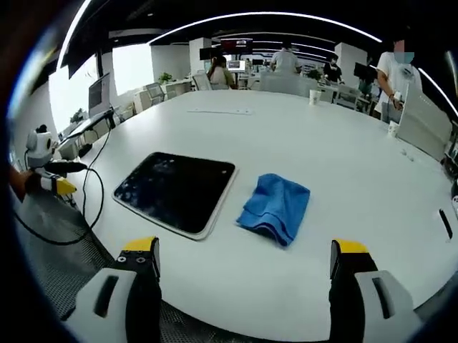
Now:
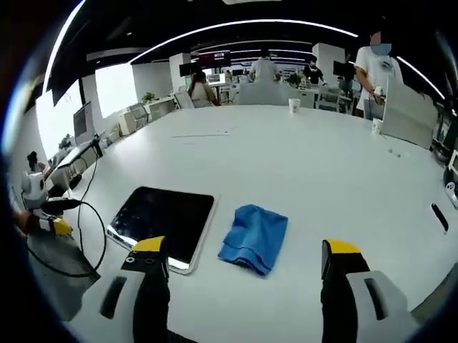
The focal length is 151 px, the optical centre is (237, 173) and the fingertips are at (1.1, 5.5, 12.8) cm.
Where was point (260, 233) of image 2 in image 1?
[283, 202]
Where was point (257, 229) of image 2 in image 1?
[280, 198]
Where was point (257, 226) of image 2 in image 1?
[280, 195]
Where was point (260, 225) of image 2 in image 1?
[283, 195]
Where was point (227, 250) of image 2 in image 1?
[246, 216]
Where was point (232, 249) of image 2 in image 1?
[253, 216]
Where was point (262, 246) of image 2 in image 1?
[285, 215]
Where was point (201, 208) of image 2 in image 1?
[220, 175]
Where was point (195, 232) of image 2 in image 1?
[212, 198]
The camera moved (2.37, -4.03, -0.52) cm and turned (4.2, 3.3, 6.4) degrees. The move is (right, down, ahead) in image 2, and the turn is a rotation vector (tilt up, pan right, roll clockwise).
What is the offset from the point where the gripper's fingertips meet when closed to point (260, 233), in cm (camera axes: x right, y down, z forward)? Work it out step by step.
In image 1: (283, 202)
Lens distortion: too large to triangulate
Depth by eye ~ 20.5 cm
Right of the camera ~ 3.4 cm
Down from the camera ~ 8.7 cm
From the fingertips = (right, down, depth) - fingertips = (3.4, 8.7, 20.5) - (1.1, 5.5, 12.8) = (2.3, 3.2, 7.7) cm
Would the fingertips close on that exact spot? no
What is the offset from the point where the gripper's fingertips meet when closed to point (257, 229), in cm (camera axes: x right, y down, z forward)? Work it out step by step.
In image 1: (280, 198)
Lens distortion: too large to triangulate
Depth by eye ~ 20.9 cm
Right of the camera ~ 2.9 cm
Down from the camera ~ 8.3 cm
From the fingertips = (right, down, depth) - fingertips = (2.9, 8.3, 20.9) - (1.1, 5.5, 12.8) = (1.8, 2.8, 8.1) cm
Would the fingertips close on that exact spot? no
